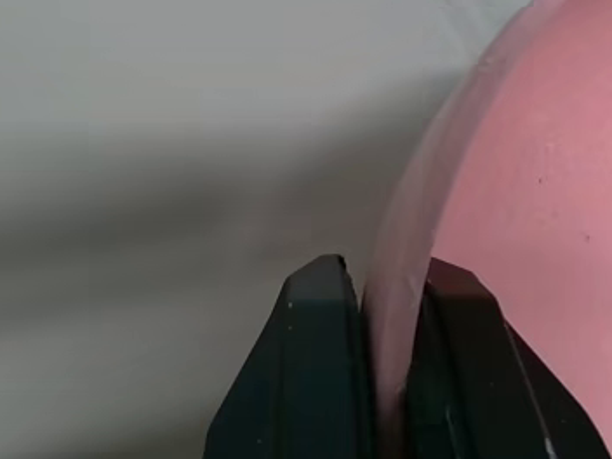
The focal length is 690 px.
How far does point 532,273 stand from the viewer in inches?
4.93

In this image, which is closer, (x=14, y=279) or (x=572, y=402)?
(x=572, y=402)

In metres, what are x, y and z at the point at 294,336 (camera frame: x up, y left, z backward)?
(-0.011, 0.001, -0.069)

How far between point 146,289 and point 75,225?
1.7 cm

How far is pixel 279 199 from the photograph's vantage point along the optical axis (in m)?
0.15

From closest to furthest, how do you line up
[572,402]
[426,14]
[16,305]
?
1. [572,402]
2. [16,305]
3. [426,14]

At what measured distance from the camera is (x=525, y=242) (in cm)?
12.3

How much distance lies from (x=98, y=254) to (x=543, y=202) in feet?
0.26

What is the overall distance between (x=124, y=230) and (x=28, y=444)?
0.131ft

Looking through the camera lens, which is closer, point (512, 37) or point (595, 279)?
point (512, 37)

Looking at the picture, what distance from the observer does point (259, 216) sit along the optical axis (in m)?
0.14

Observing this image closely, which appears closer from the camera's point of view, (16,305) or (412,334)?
(412,334)

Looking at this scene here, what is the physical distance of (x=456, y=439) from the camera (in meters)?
0.06

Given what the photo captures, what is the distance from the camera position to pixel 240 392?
0.215 feet

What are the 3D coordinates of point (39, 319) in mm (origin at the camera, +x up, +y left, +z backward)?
(-15, 44, -113)

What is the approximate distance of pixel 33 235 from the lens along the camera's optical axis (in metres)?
0.12

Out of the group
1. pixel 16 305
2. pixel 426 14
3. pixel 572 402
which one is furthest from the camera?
pixel 426 14

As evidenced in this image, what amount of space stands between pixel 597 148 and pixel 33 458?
10.9cm

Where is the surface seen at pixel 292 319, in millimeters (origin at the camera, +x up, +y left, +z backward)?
(-9, 1, -71)

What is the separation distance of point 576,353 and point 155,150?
9.0 cm

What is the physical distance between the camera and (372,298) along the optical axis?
0.242ft

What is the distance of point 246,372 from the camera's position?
0.07 metres
